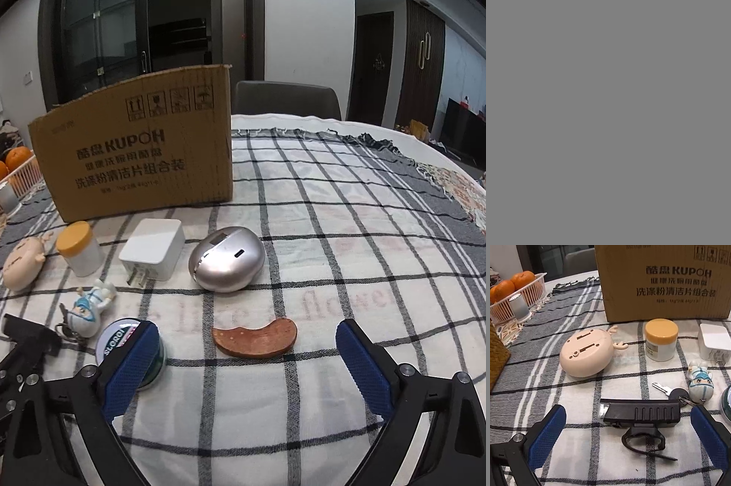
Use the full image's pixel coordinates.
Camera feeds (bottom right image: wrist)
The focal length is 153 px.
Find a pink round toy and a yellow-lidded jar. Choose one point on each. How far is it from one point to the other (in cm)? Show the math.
Pink round toy: at (586, 353), depth ≈ 16.0 cm
Yellow-lidded jar: at (661, 340), depth ≈ 16.4 cm
Gap across the image ≈ 8.2 cm
Depth gap = 16.4 − 16.0 = 0.4 cm
Straight-line distance = √(gap across the image² + depth gap²) = √(8.2² + 0.4²) = 8.2 cm
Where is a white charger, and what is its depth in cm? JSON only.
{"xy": [715, 342], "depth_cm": 17.2}
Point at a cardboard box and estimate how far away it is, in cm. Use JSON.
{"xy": [667, 277], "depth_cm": 18.8}
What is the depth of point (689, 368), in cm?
15.2
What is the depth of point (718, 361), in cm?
17.9
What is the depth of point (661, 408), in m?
0.119
